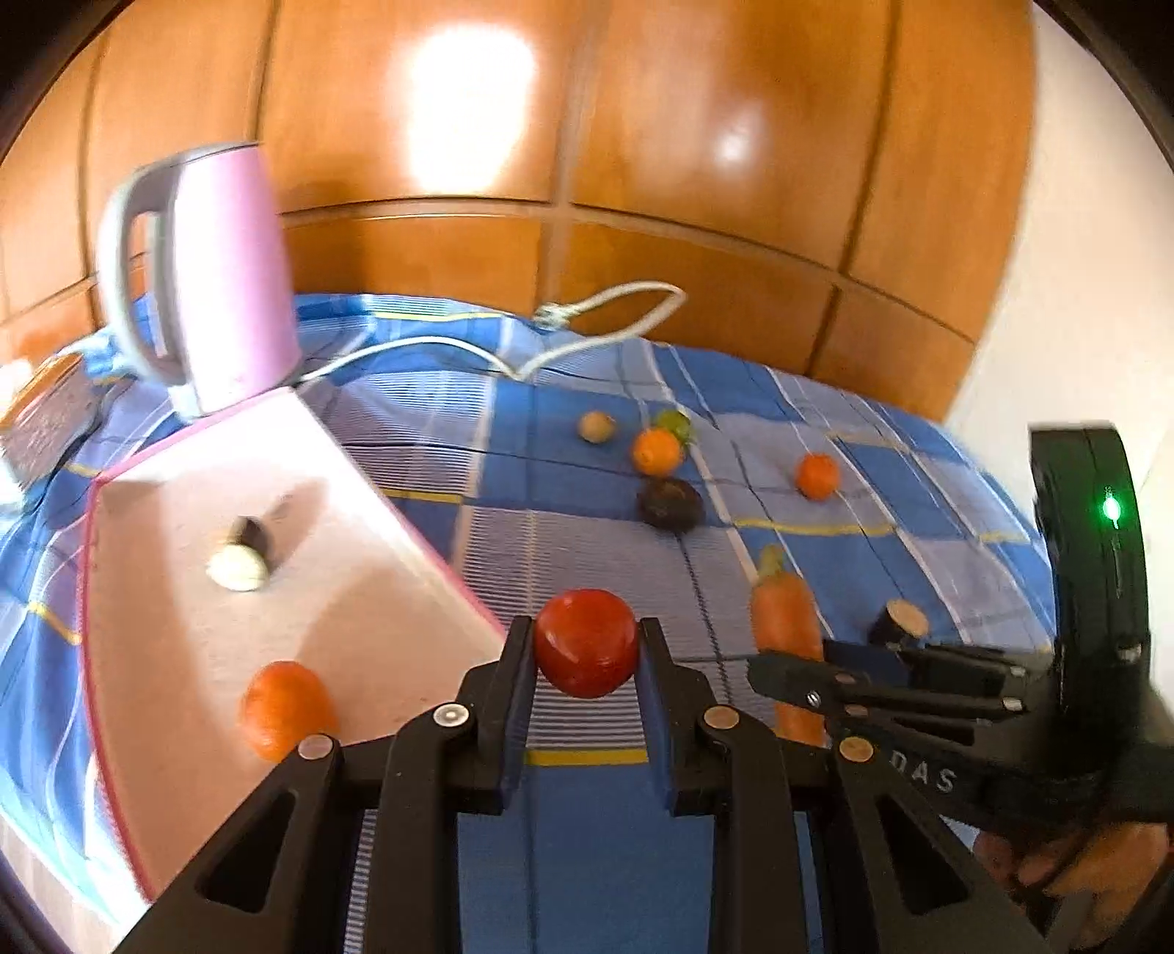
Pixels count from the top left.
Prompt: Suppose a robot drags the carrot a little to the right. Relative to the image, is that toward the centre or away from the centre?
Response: away from the centre

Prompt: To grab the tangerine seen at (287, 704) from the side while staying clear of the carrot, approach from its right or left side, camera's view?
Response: left

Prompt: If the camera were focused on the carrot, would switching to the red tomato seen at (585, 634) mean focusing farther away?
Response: no

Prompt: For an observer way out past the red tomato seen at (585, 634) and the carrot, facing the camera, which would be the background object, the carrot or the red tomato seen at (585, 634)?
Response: the red tomato

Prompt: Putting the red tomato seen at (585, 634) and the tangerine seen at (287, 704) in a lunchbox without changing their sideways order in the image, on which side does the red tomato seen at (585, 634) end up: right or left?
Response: right

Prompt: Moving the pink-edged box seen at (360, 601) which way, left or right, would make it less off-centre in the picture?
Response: right

